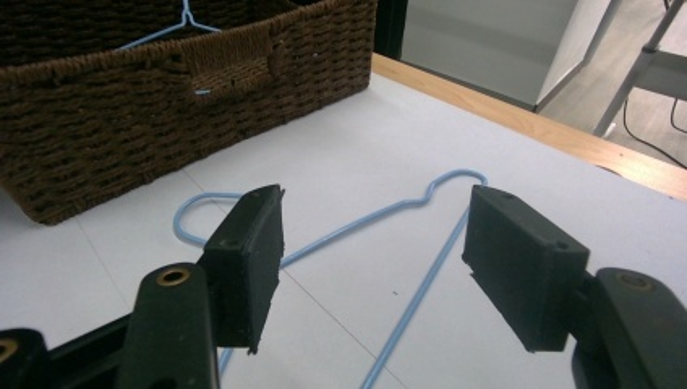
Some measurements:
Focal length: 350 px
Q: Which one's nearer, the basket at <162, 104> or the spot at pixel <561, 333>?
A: spot at pixel <561, 333>
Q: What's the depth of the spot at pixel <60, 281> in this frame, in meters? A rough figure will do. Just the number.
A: 0.24
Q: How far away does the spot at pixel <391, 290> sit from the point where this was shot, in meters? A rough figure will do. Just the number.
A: 0.24
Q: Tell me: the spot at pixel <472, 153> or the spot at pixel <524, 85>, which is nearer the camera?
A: spot at pixel <472, 153>
